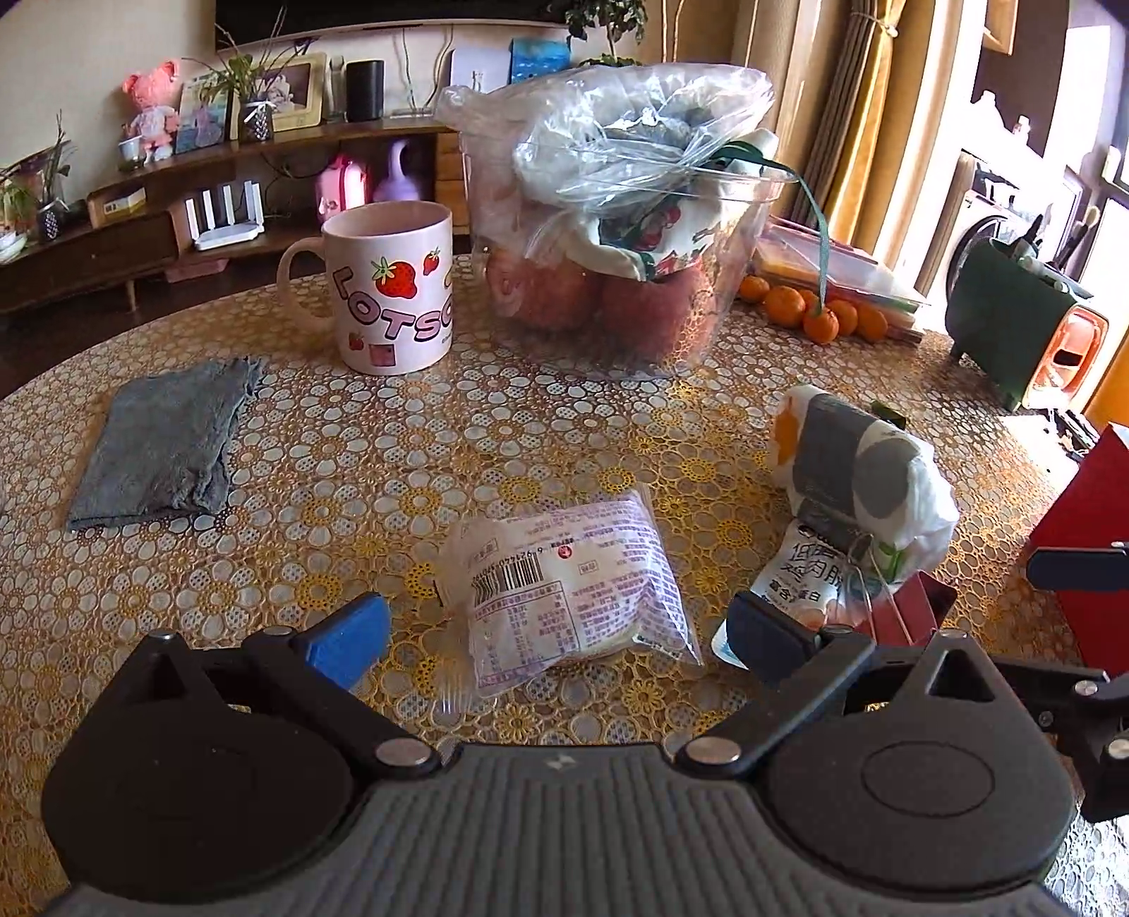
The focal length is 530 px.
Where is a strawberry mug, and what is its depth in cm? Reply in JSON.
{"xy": [386, 252], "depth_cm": 26.6}
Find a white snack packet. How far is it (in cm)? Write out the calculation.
Location: (547, 590)
Edges: (460, 611), (673, 576)
Size in the image = sqrt((673 - 460)^2 + (611 - 576)^2) = 216 px
Physical size: about 7.7 cm
Depth = focal length * physical size / size in the image = 530 * 7.7 / 216 = 18.9 cm
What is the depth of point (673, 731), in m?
0.178
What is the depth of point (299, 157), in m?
1.363
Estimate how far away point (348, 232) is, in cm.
30.0
